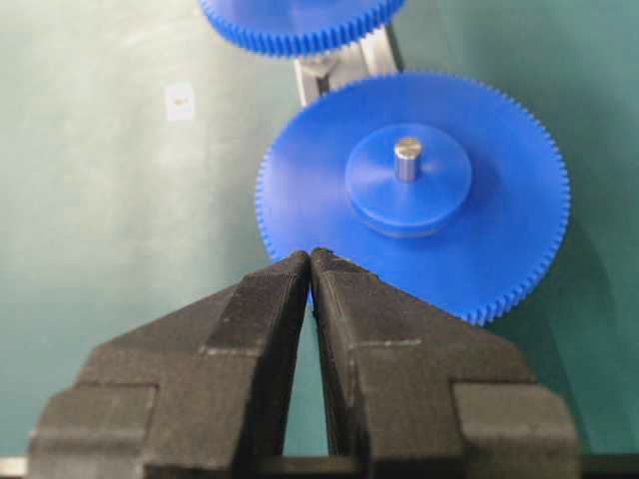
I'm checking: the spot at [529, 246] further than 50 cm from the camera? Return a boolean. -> False
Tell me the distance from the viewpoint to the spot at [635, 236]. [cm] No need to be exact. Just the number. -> 34
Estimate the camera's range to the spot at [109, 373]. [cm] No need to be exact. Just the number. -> 8
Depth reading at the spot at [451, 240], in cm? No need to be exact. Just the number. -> 29
